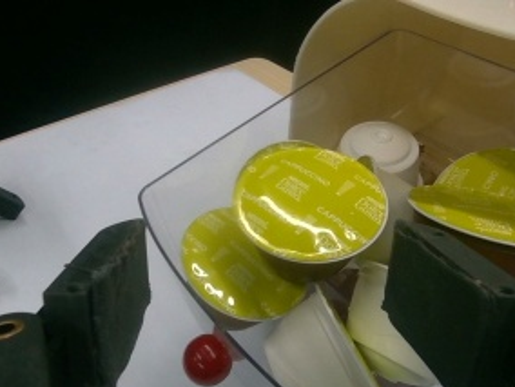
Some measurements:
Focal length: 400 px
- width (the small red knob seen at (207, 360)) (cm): 1.5
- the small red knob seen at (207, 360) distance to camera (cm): 13.1
